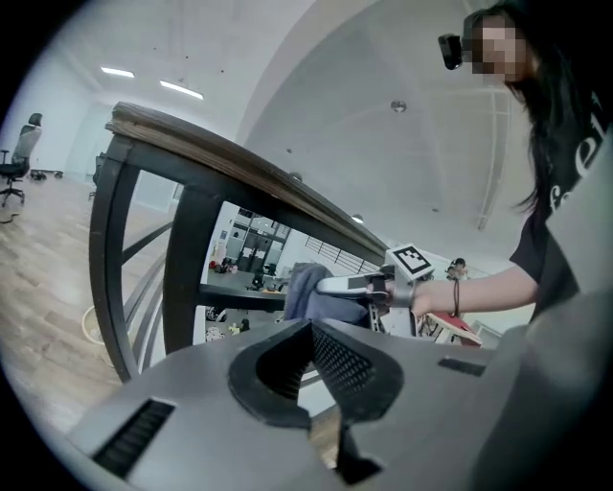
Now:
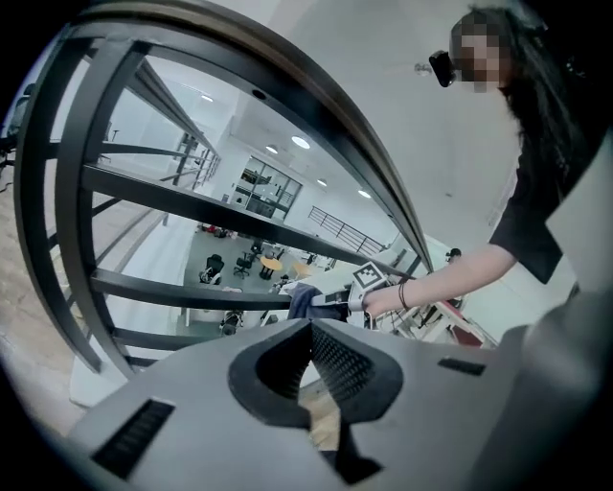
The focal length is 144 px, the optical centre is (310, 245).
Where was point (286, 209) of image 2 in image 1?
[283, 240]
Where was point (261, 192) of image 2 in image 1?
[257, 225]
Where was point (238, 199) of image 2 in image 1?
[236, 234]
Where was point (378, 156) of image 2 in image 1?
[373, 250]
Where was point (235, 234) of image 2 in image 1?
[235, 268]
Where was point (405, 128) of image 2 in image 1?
[387, 156]
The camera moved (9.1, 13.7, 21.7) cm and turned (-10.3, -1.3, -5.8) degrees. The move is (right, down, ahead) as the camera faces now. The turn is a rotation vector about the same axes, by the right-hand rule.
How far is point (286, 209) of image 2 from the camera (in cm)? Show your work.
Match in image 1: (283, 240)
Lens distortion: small
With the camera's turn undone = (283, 240) rotated by (10.3, 1.3, 5.8) degrees = (288, 211)
Shift in x = 288 − 286 = 2 px, too small to triangulate
Depth ≈ 895.8 cm
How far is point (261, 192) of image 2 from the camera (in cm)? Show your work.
Match in image 1: (257, 225)
Lens distortion: small
With the camera's turn undone = (257, 225) rotated by (10.3, 1.3, 5.8) degrees = (262, 193)
Shift in x = 262 − 261 = 1 px, too small to triangulate
Depth ≈ 796.6 cm
